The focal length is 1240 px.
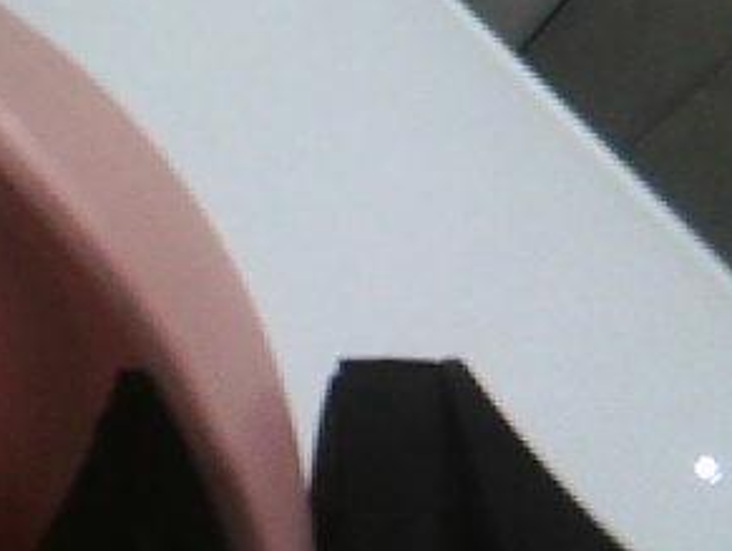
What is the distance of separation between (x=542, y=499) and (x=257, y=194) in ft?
1.408

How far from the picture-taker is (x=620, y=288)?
1.947ft

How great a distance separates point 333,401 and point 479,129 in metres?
0.516

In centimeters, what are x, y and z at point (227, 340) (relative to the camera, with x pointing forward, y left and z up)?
(10.4, 1.2, -0.5)

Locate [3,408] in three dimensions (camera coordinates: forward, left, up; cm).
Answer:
(14.4, 4.2, -1.5)

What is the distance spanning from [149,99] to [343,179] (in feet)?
0.305

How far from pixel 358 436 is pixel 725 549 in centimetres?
45.0

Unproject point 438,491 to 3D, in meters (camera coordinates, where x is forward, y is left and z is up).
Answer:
(0.100, -0.006, -0.017)

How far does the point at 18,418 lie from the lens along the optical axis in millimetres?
144

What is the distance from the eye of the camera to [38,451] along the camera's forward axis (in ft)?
0.471

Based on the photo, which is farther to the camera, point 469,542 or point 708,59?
point 708,59

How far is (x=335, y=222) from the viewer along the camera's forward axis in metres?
0.530

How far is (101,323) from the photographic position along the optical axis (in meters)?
0.137

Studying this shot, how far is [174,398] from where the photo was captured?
94 millimetres

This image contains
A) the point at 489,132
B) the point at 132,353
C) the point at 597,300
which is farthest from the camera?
the point at 489,132

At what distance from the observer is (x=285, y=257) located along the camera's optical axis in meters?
0.503

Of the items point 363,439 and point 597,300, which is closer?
point 363,439

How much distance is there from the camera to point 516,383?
52.3 centimetres

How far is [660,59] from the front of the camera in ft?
2.928

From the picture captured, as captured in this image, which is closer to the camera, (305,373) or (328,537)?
(328,537)

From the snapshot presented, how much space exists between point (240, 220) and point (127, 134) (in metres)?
0.391

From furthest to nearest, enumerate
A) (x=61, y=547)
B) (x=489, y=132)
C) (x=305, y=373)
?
1. (x=489, y=132)
2. (x=305, y=373)
3. (x=61, y=547)

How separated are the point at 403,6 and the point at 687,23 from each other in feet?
1.004
